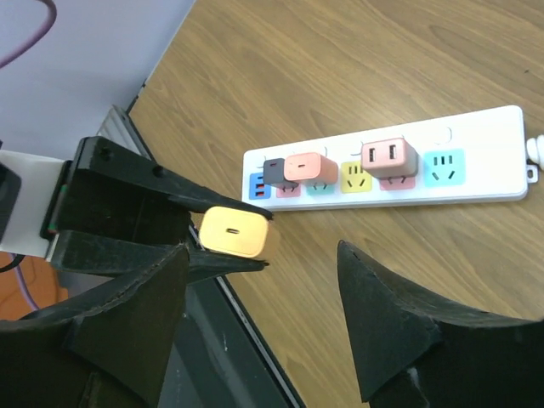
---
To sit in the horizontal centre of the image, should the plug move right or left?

Left.

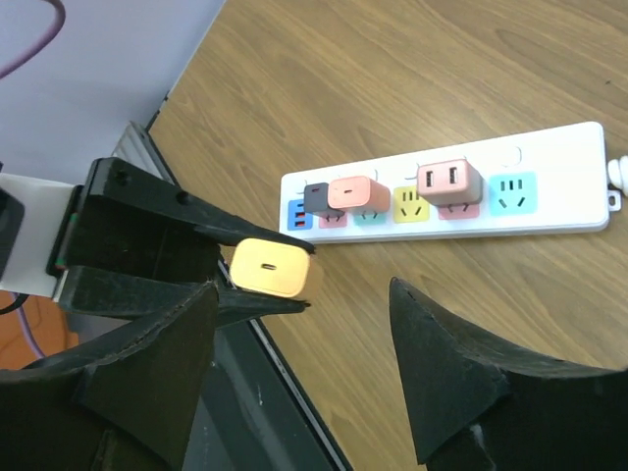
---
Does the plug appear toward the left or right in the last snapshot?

Right.

